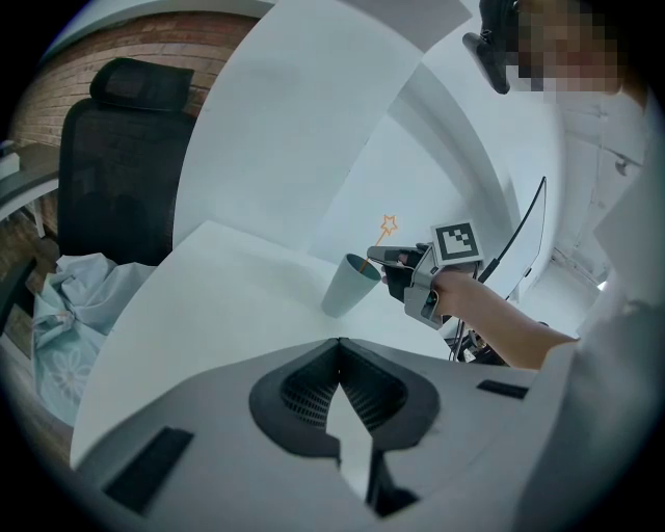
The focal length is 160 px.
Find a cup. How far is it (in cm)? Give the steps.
Location: (348, 286)
Endpoints: (332, 279), (365, 296)
Apparent size = √((365 − 332)² + (296 − 279)²) = 37 px
Actual size ≈ 6.7 cm
Depth = focal length × actual size ÷ apparent size = 160 × 6.7 ÷ 37 = 29.0 cm
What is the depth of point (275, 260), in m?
0.363
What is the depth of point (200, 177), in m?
0.286
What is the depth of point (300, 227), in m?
0.420
